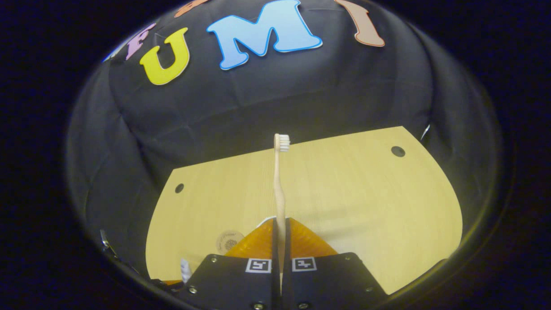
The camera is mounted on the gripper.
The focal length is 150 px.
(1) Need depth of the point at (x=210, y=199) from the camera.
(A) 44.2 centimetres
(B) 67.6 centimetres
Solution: (A) 44.2 centimetres
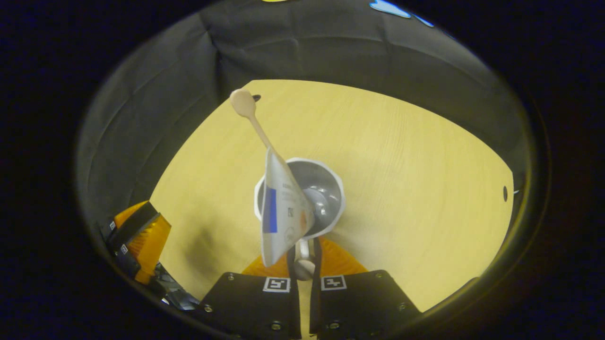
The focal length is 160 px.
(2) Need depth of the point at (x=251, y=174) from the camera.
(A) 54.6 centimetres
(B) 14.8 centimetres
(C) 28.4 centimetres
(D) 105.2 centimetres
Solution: (C) 28.4 centimetres
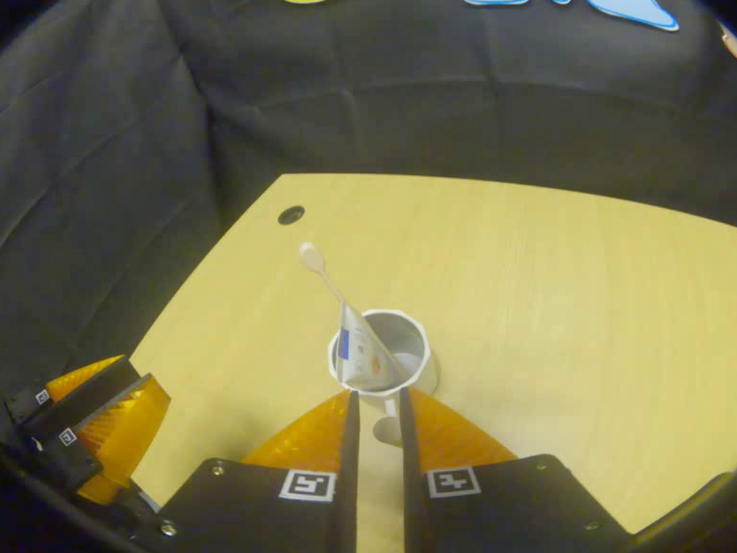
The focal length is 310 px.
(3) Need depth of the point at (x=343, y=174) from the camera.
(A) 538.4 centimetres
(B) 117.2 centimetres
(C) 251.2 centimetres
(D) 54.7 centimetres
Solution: (D) 54.7 centimetres
